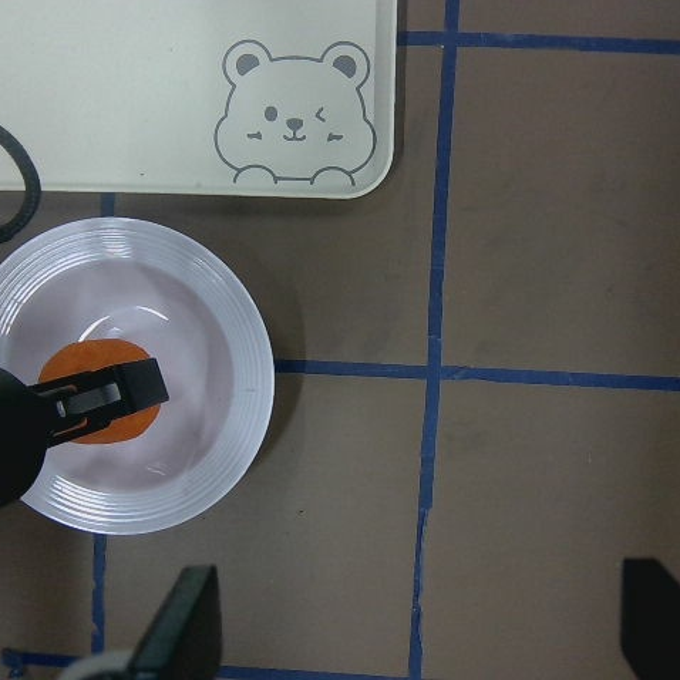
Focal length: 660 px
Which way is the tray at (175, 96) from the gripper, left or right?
Left, that's it.
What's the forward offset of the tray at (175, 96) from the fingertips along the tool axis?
340mm from the fingertips.
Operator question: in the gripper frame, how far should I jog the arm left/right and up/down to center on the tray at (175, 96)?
Move the gripper 151mm to the left and 196mm up.
